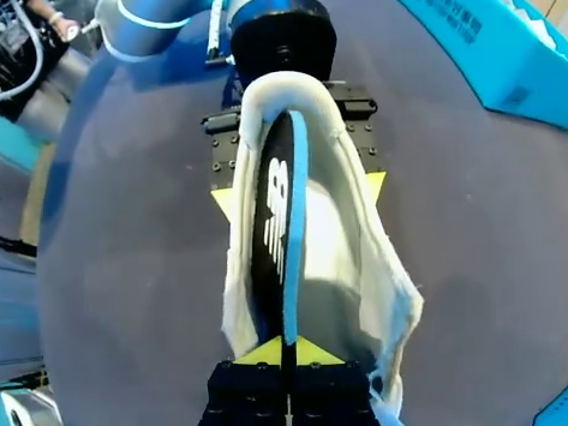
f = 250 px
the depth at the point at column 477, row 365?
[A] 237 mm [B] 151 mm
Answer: [B] 151 mm
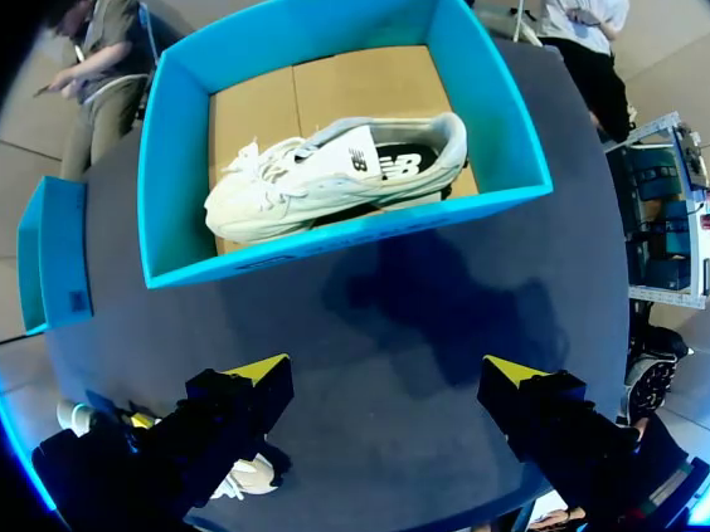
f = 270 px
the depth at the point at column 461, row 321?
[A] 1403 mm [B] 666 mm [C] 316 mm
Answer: [C] 316 mm
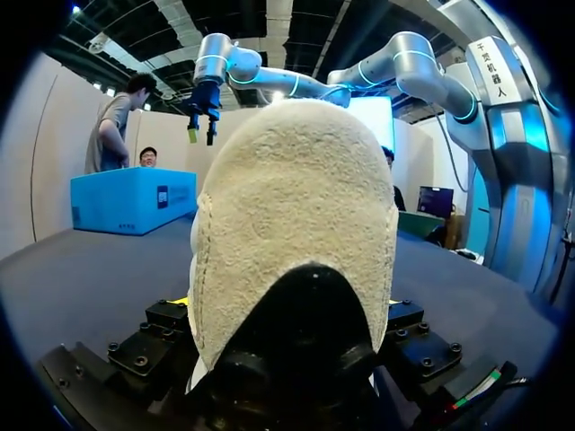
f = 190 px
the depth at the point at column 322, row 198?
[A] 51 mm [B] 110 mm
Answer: [A] 51 mm
